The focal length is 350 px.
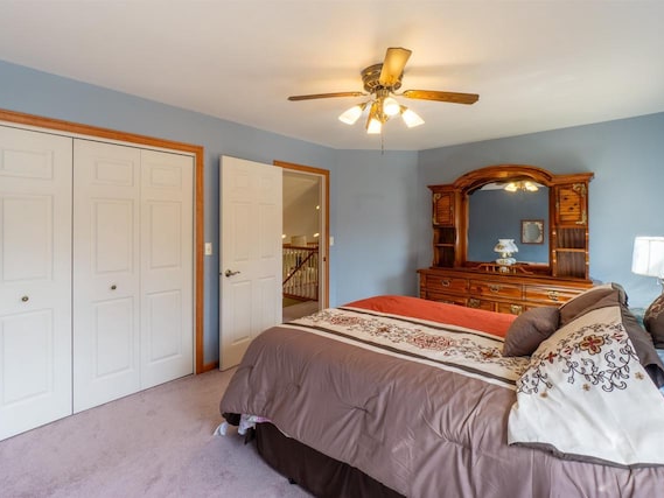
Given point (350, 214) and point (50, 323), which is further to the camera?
point (350, 214)

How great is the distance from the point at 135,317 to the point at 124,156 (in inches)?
49.4

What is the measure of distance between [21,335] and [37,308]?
0.18 m

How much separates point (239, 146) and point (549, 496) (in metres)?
3.32

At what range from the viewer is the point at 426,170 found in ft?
14.5

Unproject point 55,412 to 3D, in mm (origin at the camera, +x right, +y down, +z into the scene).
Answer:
(-1891, 1116, 2405)

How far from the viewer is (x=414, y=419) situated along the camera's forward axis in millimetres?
1321

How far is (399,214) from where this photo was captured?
4.49 meters

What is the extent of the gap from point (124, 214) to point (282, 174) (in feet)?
5.64

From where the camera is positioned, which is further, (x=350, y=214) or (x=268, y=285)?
(x=350, y=214)

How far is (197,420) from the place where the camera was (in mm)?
2405

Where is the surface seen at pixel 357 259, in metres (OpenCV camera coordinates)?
(0.33, 0.13, 4.56)

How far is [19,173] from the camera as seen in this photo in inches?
87.4

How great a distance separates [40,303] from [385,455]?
2.38 metres

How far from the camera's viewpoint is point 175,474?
1881 millimetres

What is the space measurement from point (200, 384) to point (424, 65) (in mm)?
2931

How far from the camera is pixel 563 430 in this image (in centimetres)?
107

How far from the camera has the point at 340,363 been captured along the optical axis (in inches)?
63.6

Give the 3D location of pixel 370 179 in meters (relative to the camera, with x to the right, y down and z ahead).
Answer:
(0.49, -0.89, 4.48)

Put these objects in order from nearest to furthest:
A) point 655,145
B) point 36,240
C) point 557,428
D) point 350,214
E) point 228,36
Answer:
point 557,428 → point 228,36 → point 36,240 → point 655,145 → point 350,214

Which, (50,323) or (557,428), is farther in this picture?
(50,323)

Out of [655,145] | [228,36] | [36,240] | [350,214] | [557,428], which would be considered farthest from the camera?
[350,214]

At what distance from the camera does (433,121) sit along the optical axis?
3.31 m
